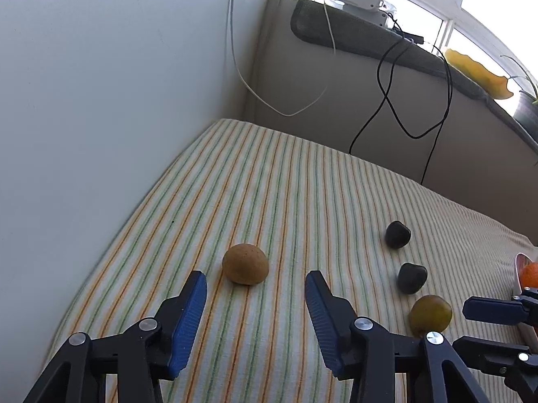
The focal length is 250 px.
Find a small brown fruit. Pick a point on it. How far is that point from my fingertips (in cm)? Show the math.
Where the fingertips would meet: at (255, 277), depth ≈ 13.1 cm
Small brown fruit: at (246, 265), depth ≈ 14.0 cm
Ahead = object depth − fingertip depth = 14.0 − 13.1 = 0.9 cm
Right of the fingertips ≈ -0.5 cm
Down from the fingertips ≈ -0.4 cm
Straight-line distance = √(ahead² + right² + down²) = √(0.9² + (-0.5)² + (-0.4)²) = 1.1 cm
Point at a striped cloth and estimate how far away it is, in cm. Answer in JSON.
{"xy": [255, 399], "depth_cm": 10.0}
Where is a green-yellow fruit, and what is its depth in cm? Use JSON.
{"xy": [431, 313], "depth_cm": 13.2}
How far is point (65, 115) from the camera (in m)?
0.077
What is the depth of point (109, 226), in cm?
14.2
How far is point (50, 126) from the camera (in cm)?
7.2
